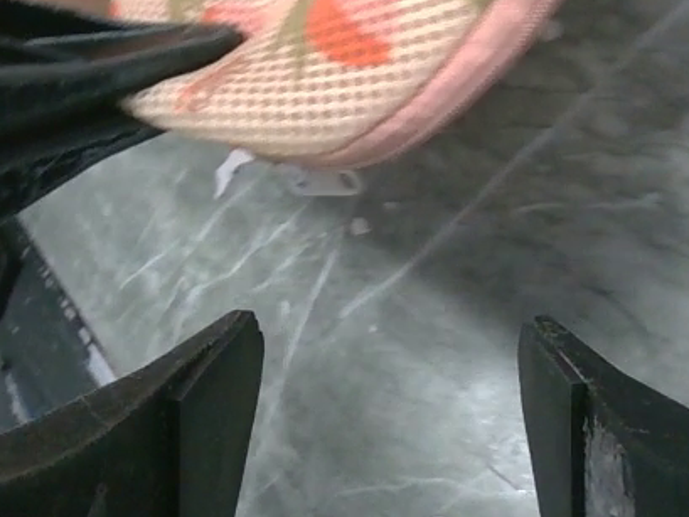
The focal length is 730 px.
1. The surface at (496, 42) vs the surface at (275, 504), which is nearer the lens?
the surface at (496, 42)
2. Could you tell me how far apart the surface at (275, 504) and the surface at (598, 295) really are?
14.8 cm
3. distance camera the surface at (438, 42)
14.4 cm
